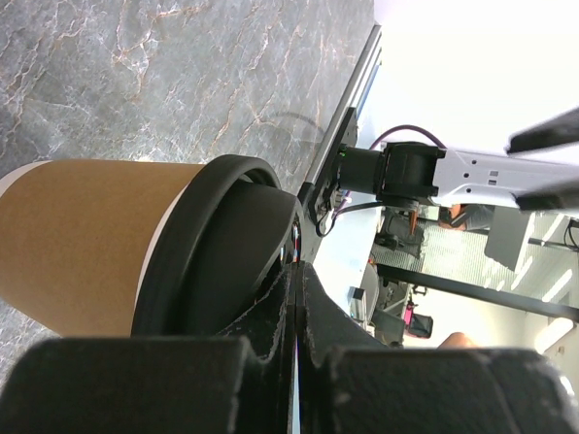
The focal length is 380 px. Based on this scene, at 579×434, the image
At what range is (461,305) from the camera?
13.047 feet

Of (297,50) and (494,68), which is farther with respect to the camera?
(494,68)

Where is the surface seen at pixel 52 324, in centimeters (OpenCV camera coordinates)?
(-7.9, 3.6, 12.7)

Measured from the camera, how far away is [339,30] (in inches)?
18.70

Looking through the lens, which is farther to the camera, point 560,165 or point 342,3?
point 342,3

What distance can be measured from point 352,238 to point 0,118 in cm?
71.3

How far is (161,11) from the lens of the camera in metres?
0.201

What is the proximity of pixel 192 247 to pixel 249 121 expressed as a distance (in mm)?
227

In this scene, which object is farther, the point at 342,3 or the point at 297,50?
the point at 342,3

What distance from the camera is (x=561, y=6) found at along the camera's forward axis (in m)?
0.555

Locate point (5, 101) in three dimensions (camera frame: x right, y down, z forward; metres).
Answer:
(-0.103, -0.042, 0.140)

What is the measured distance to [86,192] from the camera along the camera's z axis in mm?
122

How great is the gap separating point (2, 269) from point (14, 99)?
63 millimetres

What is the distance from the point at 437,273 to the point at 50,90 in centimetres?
431.8

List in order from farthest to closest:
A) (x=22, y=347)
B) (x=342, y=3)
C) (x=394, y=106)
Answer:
1. (x=394, y=106)
2. (x=342, y=3)
3. (x=22, y=347)

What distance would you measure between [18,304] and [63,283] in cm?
3.6

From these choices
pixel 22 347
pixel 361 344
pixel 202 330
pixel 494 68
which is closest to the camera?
pixel 361 344

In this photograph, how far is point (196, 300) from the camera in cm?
9.7

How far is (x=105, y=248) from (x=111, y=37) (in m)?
0.117

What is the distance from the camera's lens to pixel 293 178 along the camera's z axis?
16.75 inches

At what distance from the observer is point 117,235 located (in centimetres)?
10.9

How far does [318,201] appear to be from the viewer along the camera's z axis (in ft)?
1.607

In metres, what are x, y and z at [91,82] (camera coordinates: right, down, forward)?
(-0.088, -0.060, 0.171)
